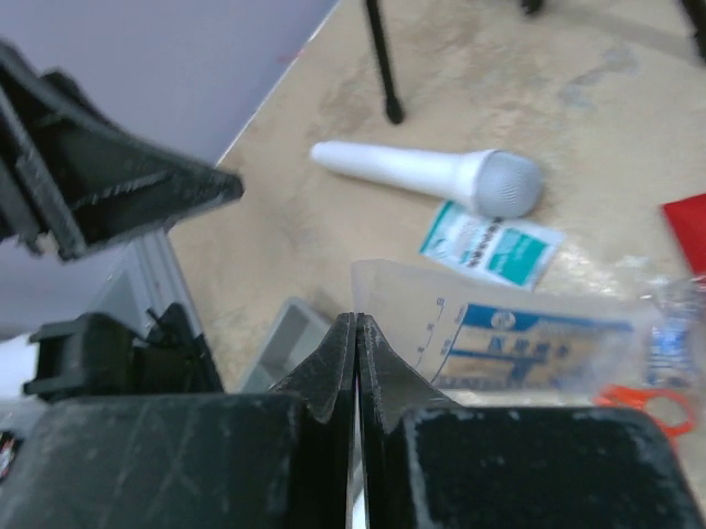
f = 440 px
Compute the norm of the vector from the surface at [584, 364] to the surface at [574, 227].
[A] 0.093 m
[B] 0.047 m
A
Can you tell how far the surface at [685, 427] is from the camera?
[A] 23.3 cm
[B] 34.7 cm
A
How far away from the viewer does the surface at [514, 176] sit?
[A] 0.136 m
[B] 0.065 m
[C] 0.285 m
C
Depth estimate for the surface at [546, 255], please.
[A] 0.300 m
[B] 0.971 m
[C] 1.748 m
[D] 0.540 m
A
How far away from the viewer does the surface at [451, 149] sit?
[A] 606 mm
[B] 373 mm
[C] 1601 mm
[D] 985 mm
B
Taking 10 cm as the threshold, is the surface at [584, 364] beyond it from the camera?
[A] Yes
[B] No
A
